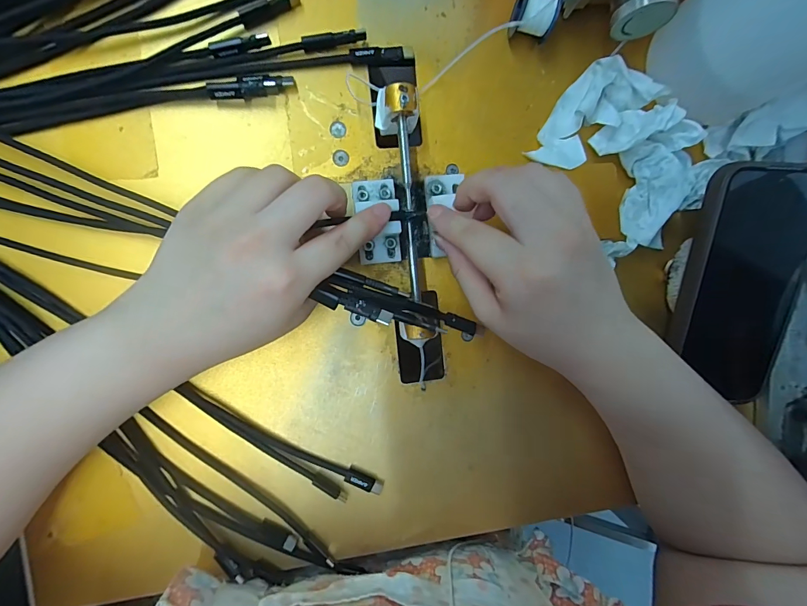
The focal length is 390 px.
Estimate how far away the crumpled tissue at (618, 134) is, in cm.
25.5
